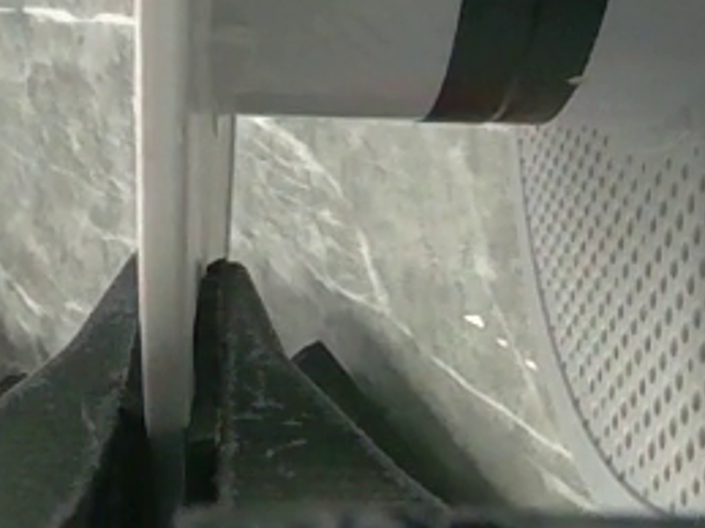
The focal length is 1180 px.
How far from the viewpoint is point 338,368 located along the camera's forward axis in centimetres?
39.1

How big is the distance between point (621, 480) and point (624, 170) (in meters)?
0.04

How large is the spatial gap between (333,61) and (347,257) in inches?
10.52

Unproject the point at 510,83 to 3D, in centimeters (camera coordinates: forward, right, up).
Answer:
(14.1, 1.8, 2.2)

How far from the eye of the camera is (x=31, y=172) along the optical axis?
0.49 m

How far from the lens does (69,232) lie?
0.49 meters

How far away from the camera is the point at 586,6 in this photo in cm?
13.2

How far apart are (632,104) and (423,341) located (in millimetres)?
250

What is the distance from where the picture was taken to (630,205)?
0.522 feet

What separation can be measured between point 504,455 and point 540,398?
0.092ft

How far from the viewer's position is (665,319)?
0.492 feet

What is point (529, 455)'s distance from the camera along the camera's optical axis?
0.38m

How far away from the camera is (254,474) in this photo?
83 millimetres

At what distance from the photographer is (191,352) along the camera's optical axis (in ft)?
0.35

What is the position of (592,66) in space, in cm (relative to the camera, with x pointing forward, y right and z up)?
(14.0, 2.8, 2.4)

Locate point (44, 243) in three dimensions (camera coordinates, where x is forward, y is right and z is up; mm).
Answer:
(505, -135, 9)
